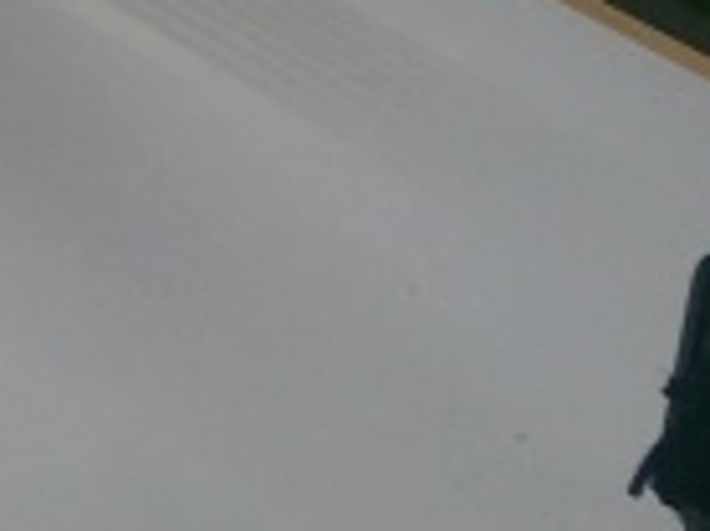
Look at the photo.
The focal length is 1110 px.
In this picture, how far from the camera is pixel [441, 242]? Measure in centimetres.
around 27.1 cm
Estimate how far from the lens pixel [482, 324] is. Measure in centimetres.
around 25.2 cm
Which of pixel [217, 74] and pixel [605, 155] is at the greater distance from the camera?
pixel [605, 155]
Guess how far pixel [467, 165] is from the lens. Measure in centimetres.
around 30.8 cm
